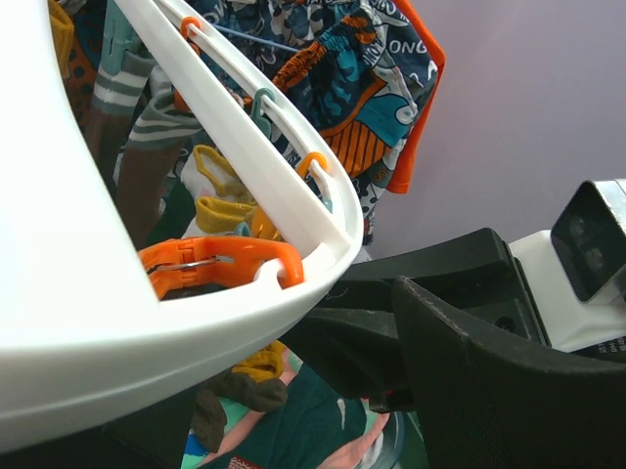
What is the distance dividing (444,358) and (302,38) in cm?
36.9

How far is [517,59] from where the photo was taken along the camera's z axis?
1.938 ft

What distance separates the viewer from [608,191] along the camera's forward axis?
0.154 meters

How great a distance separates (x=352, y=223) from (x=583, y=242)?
104mm

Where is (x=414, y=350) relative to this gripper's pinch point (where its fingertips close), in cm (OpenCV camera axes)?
(3.5, 1.7, -3.1)

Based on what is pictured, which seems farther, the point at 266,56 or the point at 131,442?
the point at 266,56

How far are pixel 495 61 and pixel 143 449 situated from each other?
2.344ft

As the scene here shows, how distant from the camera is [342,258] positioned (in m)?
0.123

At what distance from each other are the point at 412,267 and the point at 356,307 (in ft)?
0.114

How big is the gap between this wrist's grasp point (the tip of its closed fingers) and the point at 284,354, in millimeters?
429

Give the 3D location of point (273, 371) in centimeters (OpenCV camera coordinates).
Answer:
(-4.4, 18.3, 52.4)

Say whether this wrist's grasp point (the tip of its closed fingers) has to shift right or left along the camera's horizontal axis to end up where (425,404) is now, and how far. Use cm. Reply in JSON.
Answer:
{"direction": "right", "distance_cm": 3.6}

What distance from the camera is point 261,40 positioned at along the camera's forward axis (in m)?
0.372

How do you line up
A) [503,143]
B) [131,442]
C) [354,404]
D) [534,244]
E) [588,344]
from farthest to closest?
[503,143], [354,404], [534,244], [588,344], [131,442]

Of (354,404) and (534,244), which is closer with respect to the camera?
(534,244)

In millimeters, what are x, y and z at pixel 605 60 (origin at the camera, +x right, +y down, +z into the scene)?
(411, -243, 518)

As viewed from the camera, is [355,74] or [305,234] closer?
[305,234]

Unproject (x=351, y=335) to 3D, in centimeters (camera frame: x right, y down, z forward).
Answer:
(2.1, 4.5, 17.6)

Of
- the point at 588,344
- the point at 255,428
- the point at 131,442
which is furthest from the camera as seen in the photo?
the point at 255,428

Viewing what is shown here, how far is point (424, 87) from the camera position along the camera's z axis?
42.1cm

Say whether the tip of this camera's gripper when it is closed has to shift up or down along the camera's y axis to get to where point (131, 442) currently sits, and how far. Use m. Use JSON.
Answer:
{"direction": "down", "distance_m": 0.025}

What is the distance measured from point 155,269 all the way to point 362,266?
0.349 ft

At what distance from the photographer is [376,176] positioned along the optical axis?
0.529 metres

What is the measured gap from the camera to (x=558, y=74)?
559 mm

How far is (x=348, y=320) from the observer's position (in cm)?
17.3

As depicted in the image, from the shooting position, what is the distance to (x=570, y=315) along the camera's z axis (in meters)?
0.167

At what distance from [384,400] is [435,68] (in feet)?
1.208
